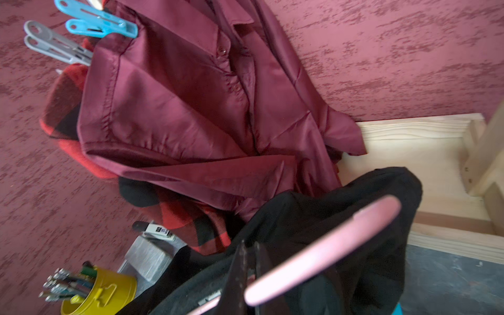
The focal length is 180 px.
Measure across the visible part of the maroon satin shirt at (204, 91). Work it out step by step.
Real size ≈ 48.5 cm
Edges: (94, 52), (365, 150)
Size in pixels = sqrt((365 - 94)^2 + (150 - 52)^2) = 288 px
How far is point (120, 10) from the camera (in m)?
0.175
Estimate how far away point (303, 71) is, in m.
0.410
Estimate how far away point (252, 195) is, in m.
0.236
